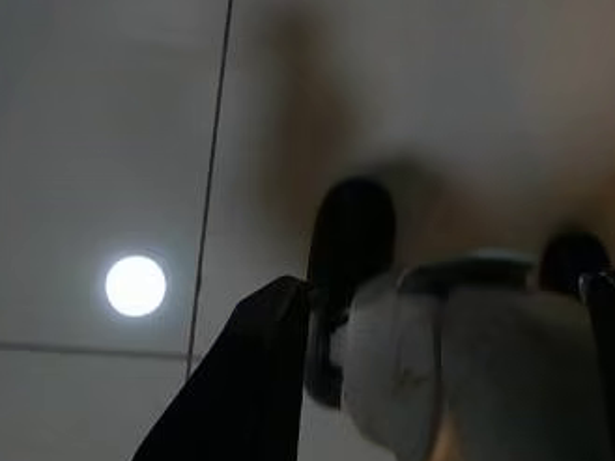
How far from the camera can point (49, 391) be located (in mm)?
643

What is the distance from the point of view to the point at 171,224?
0.642 metres

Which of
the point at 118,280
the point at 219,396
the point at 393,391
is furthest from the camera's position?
the point at 118,280

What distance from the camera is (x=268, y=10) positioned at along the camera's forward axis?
630 millimetres

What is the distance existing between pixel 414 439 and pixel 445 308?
0.048 meters

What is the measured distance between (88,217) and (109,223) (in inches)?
0.64

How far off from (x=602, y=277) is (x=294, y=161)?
531 mm

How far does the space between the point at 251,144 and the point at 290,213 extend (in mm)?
66

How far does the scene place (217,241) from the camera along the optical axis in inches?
25.29

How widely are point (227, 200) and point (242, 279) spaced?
0.066 m

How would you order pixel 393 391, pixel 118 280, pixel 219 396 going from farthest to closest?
pixel 118 280, pixel 393 391, pixel 219 396

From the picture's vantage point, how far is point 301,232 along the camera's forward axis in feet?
2.109

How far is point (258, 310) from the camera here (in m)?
0.099

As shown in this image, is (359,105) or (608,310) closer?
(608,310)

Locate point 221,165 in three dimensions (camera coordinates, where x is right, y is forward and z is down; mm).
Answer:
(-69, 638, -55)

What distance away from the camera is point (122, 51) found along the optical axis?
623mm

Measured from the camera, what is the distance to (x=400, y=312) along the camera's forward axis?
0.295m

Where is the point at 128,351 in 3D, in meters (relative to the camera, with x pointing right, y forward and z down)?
(-0.145, 0.647, 0.098)

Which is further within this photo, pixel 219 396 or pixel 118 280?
pixel 118 280

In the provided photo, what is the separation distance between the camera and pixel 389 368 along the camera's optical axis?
11.54 inches

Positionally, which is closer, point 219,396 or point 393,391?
point 219,396

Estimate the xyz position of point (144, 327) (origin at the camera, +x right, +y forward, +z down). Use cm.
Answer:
(-13.0, 63.6, 7.7)

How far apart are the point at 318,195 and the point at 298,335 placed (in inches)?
21.35
